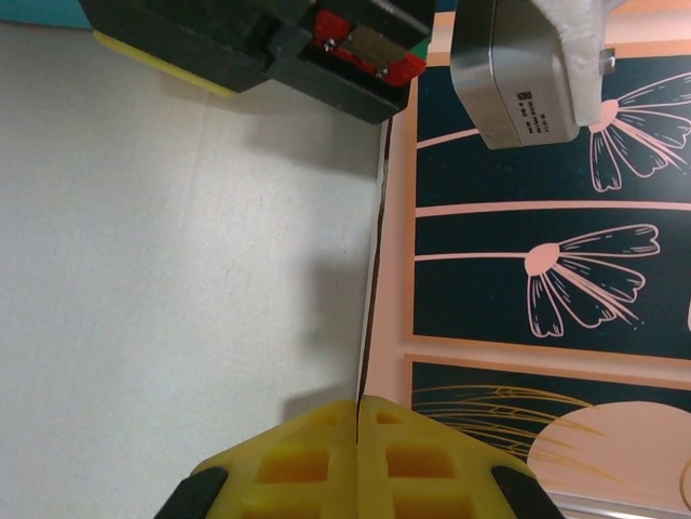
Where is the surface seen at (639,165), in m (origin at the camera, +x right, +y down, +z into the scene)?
(0.272, -0.091, 0.390)

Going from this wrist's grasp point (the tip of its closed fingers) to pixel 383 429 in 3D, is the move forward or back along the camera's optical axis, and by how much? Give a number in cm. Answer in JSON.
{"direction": "back", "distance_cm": 1.8}

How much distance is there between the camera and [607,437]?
1.786 feet

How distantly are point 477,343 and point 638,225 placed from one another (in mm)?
213

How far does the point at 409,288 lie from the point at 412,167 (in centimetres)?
14.5

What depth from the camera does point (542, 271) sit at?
461 millimetres

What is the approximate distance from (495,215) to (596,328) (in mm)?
179

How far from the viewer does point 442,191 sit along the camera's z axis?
0.444m

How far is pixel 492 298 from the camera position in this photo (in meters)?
0.489

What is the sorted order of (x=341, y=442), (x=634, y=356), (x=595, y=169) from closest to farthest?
(x=341, y=442)
(x=595, y=169)
(x=634, y=356)

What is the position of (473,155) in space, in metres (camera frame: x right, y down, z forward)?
(0.126, -0.107, 0.420)

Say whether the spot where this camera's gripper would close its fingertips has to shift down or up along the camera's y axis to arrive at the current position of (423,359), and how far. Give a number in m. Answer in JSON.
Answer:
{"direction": "down", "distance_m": 0.089}

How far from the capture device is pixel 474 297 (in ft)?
1.621

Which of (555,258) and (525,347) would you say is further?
(525,347)

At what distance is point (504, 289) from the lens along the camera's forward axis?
480 millimetres

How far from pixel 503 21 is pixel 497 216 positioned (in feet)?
1.201

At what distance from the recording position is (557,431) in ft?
1.833

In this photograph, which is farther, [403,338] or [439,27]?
[403,338]

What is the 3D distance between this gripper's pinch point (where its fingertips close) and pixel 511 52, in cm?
9.3

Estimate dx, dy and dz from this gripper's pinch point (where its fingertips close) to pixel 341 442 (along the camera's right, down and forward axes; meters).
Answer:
(-0.003, -0.005, -0.022)

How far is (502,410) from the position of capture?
56.3 centimetres

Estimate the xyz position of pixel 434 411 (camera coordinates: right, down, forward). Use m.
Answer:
(0.124, 0.204, 0.591)

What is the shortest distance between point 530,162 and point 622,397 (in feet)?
1.044

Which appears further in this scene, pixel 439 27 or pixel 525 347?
pixel 525 347

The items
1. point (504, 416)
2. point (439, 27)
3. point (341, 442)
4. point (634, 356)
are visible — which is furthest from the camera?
point (504, 416)

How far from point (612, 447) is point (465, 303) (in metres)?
0.287

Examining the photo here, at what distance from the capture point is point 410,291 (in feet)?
1.667
